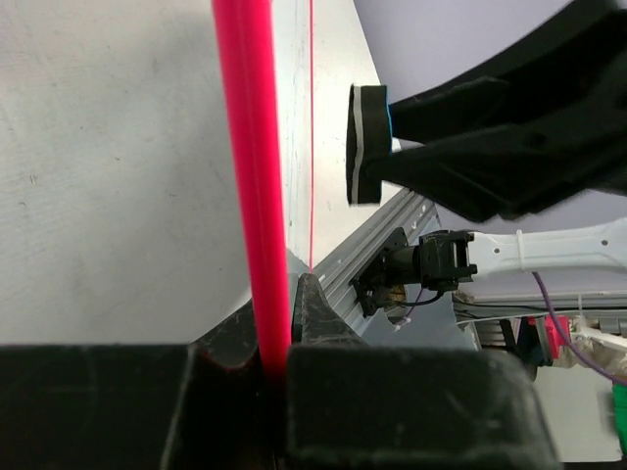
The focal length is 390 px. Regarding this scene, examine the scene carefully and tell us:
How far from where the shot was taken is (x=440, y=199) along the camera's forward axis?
0.211 metres

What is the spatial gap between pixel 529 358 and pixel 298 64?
1.556m

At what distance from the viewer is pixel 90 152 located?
12.06 inches

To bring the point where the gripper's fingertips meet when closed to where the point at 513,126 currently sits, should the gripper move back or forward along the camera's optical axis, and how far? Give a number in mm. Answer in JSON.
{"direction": "forward", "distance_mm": 26}

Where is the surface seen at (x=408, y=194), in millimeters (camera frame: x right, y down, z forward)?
(207, -90, 782)

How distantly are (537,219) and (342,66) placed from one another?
47.6cm

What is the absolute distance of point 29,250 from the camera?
0.265 metres

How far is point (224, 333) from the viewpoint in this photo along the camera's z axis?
0.087m

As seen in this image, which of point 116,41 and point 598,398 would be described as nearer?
point 116,41

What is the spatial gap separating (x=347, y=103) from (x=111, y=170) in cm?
42.9

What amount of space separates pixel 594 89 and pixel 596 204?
64.3 centimetres

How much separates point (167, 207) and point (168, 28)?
18.3 centimetres

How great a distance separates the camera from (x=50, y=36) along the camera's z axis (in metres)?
0.294

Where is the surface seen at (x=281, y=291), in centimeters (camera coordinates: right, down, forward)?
(-0.4, 0.9, 6.5)

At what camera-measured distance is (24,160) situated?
27.0 cm

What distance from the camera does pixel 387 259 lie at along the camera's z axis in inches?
24.71

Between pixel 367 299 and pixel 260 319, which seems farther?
pixel 367 299

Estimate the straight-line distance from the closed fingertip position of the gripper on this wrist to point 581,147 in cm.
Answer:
13.5

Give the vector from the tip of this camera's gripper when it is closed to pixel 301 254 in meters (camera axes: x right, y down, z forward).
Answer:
(-0.001, 0.003, 0.344)

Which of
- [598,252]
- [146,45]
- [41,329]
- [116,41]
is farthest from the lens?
[598,252]

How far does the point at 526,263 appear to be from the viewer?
19.83 inches

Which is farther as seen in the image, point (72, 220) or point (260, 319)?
point (72, 220)

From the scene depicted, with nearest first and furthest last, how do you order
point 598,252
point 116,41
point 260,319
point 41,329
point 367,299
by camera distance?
point 260,319 → point 41,329 → point 116,41 → point 598,252 → point 367,299

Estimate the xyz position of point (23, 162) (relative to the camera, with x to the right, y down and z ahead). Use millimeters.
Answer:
(-200, -54, 269)

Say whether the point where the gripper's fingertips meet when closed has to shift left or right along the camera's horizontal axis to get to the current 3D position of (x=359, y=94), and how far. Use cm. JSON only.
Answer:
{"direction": "right", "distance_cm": 3.1}

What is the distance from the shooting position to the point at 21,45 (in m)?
0.278

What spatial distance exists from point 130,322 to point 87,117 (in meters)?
0.171
